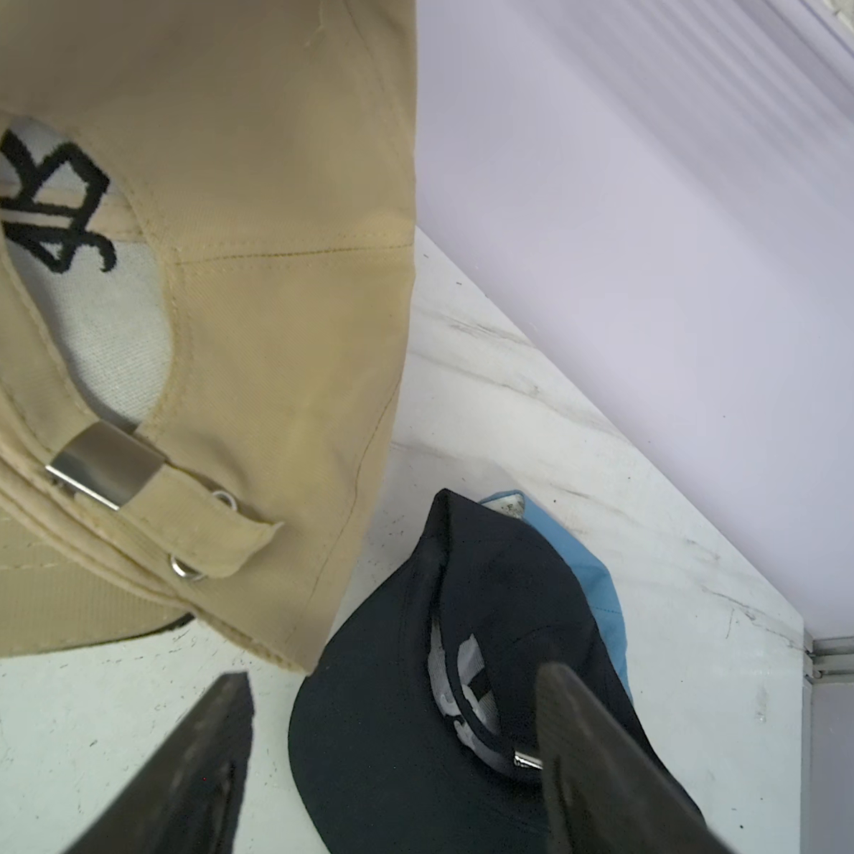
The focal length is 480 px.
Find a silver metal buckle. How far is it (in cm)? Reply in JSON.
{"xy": [105, 464], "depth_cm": 12.1}
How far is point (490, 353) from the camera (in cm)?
49.2
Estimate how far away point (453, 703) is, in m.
0.30
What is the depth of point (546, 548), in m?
0.34
